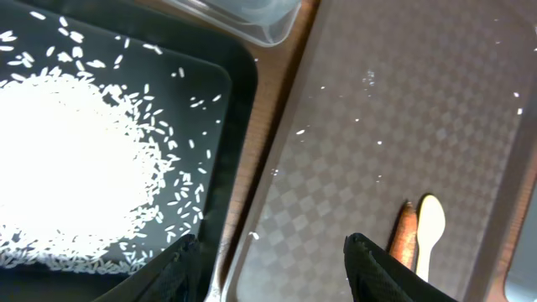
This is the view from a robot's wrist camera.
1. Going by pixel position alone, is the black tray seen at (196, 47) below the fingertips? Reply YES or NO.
NO.
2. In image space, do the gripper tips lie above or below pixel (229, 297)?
Above.
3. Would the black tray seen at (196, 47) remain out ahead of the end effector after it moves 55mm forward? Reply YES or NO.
YES.
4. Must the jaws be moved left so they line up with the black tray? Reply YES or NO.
YES.
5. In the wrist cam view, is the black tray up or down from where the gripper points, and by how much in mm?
Up 54mm.
